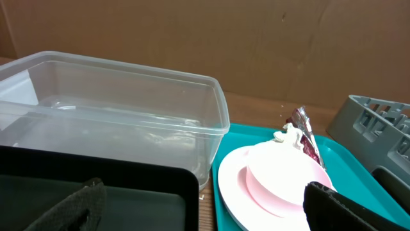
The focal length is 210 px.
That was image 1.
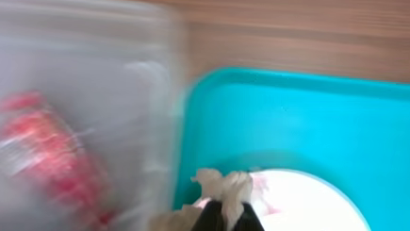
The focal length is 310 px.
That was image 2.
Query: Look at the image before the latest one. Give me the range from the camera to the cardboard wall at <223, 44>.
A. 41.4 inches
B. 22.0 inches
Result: B. 22.0 inches
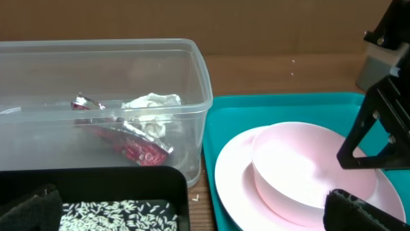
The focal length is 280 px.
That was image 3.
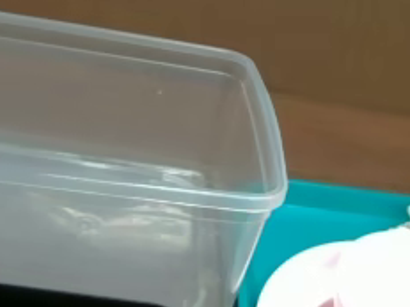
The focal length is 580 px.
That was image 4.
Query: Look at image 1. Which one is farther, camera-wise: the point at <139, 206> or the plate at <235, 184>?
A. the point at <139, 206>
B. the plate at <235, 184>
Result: B. the plate at <235, 184>
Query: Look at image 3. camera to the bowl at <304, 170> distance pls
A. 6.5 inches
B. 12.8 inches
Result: B. 12.8 inches
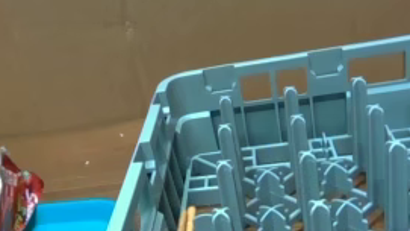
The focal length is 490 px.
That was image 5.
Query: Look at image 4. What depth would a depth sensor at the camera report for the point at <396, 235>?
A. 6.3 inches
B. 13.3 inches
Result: B. 13.3 inches
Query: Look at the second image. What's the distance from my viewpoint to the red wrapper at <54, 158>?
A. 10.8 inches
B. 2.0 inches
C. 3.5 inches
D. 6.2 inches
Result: A. 10.8 inches
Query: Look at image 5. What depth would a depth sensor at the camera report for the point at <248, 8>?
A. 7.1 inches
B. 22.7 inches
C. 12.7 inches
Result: B. 22.7 inches
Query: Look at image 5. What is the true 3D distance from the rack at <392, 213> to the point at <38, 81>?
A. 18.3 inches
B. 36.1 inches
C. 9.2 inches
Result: A. 18.3 inches
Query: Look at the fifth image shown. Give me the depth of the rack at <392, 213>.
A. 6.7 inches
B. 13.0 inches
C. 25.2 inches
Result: B. 13.0 inches
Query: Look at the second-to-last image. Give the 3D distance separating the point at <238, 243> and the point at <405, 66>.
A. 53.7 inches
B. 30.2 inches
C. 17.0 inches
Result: C. 17.0 inches
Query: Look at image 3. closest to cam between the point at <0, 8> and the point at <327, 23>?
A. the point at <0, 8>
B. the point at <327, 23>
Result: A. the point at <0, 8>
